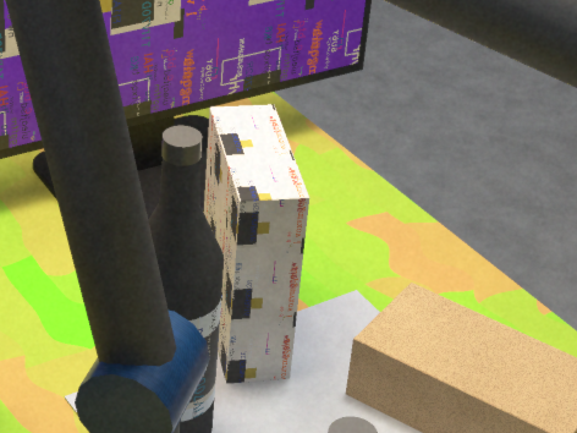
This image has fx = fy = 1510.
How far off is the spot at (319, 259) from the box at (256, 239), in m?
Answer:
0.27 meters
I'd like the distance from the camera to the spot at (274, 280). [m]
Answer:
1.31 meters
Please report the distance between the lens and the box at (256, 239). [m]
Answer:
1.28 meters
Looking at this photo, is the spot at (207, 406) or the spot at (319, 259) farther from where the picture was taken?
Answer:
The spot at (319, 259)
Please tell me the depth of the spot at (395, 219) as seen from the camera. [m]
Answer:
1.61 meters
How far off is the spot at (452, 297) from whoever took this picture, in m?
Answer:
1.51 meters
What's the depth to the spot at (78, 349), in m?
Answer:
1.40 meters
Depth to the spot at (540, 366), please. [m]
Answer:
1.32 meters
